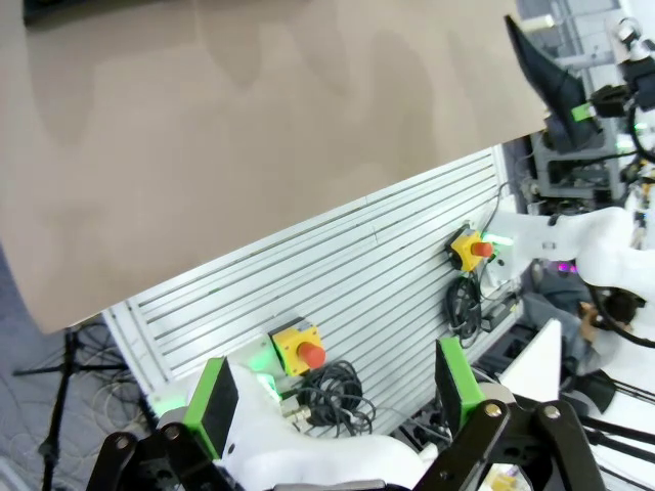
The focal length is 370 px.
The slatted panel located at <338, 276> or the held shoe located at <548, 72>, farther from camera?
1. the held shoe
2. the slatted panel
2
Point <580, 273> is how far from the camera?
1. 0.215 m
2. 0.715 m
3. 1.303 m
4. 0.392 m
2
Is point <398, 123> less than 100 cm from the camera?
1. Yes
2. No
1
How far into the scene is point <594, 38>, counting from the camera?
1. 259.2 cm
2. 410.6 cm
1
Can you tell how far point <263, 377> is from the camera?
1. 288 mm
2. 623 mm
2
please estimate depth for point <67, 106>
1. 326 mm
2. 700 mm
1
